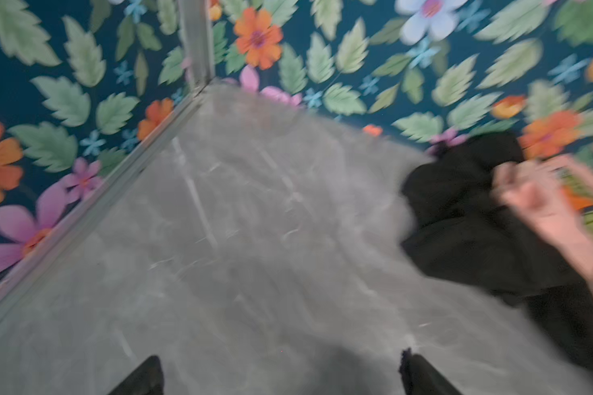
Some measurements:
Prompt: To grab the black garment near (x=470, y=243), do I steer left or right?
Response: right

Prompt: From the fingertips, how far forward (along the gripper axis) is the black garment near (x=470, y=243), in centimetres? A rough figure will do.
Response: 20 centimetres

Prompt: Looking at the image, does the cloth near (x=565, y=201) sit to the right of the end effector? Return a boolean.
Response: true

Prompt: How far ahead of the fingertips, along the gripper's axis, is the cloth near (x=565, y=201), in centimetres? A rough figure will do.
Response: 23 centimetres

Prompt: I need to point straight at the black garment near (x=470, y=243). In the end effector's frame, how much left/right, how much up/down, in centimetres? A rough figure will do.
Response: 21 centimetres right / 8 centimetres down

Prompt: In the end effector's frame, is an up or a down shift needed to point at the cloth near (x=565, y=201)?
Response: down

